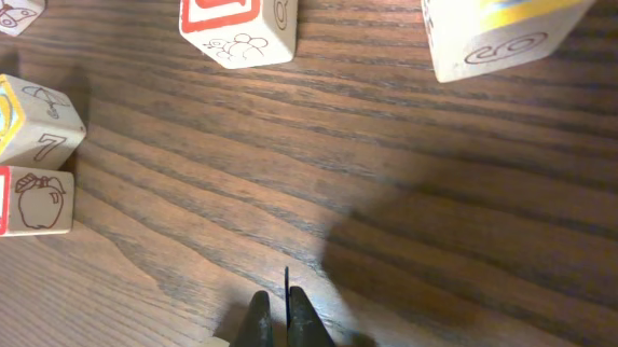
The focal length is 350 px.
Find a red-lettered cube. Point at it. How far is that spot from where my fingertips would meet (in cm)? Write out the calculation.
Where the fingertips would meet: pixel (268, 321), depth ≈ 9.5 cm
Red-lettered cube: pixel (19, 195), depth ≈ 15.0 cm
Ahead = object depth - fingertip depth = 15.0 - 9.5 = 5.5 cm
Right of the fingertips ≈ -10.8 cm
Down from the fingertips ≈ -3.4 cm
Total distance = √(ahead² + right² + down²) = √(5.5² + (-10.8)² + (-3.4)²) = 12.6 cm
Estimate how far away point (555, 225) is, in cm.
9.5
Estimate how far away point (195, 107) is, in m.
0.146
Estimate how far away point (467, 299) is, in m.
0.102
